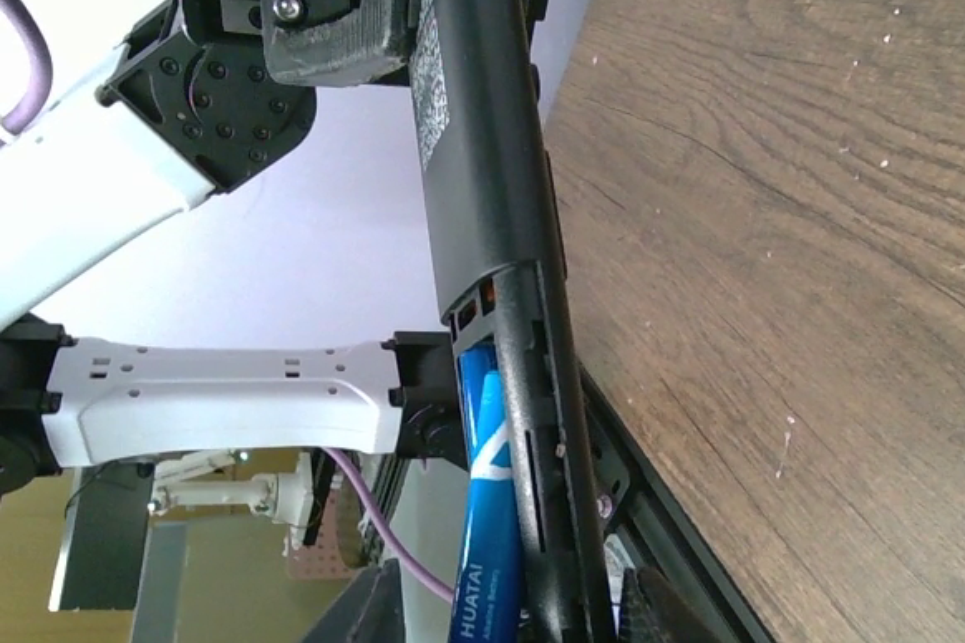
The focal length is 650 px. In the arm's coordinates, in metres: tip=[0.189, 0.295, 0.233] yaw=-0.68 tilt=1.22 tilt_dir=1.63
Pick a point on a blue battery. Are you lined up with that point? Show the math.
Blue battery: pixel (484, 620)
Where the gripper would land if it went straight down: (538, 604)
Gap right in the picture: about 0.000 m
Gap up in the picture: about -0.002 m
Picture right, in the arm's axes = (cos(yaw), sin(yaw)) = (cos(-0.68), sin(-0.68)) = (0.778, -0.629)
Picture up, in the arm's axes = (-sin(yaw), cos(yaw)) = (0.629, 0.778)
Move = gap right * picture right + gap up * picture up = 0.000 * (0.778, -0.629) + (-0.002) * (0.629, 0.778) = (-0.001, -0.002) m
Goal = tip + move = (0.189, 0.295) + (-0.001, -0.002) = (0.188, 0.293) m
Distance to move = sqrt((-0.001)^2 + (-0.002)^2) = 0.002 m
Lined up (within 0.02 m)? 0.002 < 0.02, so yes
